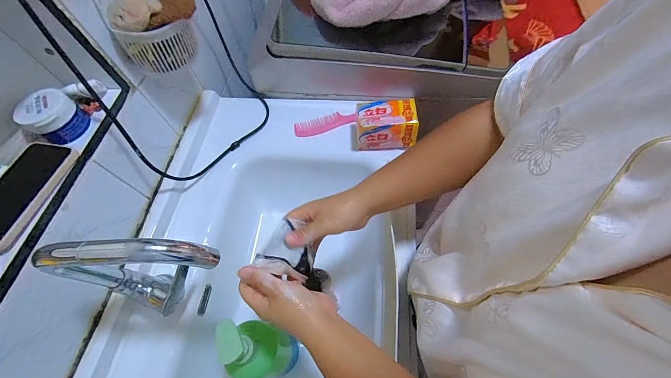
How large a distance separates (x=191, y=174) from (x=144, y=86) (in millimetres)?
174

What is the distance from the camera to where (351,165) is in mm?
606

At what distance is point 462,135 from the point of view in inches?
13.16

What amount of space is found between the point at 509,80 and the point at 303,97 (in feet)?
1.515

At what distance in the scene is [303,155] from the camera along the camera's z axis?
0.612 m

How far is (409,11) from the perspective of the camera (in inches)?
22.06

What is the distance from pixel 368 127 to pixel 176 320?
1.572 ft

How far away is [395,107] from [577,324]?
45.8 centimetres

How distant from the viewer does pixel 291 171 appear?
0.636m

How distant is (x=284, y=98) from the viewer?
2.228 ft

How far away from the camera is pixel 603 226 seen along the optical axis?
0.527ft

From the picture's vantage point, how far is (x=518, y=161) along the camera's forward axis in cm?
23.6

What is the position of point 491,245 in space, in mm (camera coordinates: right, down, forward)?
(137, 50, 251)

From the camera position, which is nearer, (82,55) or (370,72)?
(82,55)

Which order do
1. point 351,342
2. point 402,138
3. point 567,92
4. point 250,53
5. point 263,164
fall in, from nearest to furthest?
point 567,92, point 351,342, point 402,138, point 263,164, point 250,53

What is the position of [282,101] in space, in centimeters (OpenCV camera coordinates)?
(-12.5, -20.7, 67.9)

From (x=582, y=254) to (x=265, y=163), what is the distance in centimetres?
55.0

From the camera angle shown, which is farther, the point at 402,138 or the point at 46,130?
the point at 402,138

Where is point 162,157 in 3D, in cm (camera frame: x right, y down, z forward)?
(-34.1, -6.1, 56.6)

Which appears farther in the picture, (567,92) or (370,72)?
(370,72)

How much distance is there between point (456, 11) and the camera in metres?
0.711

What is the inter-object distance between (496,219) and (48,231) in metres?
0.537

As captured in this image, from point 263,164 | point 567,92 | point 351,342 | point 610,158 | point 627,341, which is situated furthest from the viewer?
point 263,164
